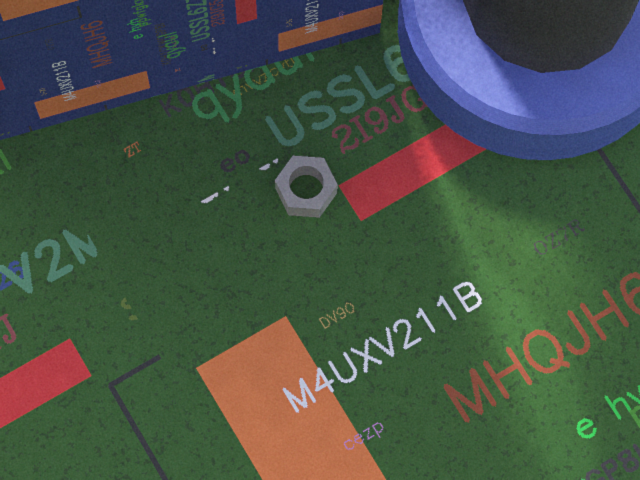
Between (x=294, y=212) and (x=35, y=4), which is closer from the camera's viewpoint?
(x=35, y=4)

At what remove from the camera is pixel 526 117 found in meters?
0.653

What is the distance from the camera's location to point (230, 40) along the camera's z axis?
0.662m

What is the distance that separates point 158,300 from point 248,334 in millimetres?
34

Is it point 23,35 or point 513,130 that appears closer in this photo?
point 23,35

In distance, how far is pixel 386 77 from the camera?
694 millimetres

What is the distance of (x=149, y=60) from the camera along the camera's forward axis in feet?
2.154

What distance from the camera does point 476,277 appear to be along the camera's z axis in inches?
26.49

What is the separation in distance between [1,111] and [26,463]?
122 mm

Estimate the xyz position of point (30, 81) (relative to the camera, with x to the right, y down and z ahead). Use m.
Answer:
(-0.098, -0.054, 0.643)

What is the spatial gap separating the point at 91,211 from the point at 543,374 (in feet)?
0.560

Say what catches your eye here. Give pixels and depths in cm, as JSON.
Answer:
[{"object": "nut", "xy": [306, 168], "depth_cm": 67.6}]

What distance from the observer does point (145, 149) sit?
685 mm

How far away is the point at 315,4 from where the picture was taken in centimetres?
65.4

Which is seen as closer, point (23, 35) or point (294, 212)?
point (23, 35)

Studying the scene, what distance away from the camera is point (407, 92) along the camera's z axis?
2.271 feet

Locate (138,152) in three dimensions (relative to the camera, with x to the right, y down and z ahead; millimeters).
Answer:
(-66, -32, 685)

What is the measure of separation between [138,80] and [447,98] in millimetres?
110
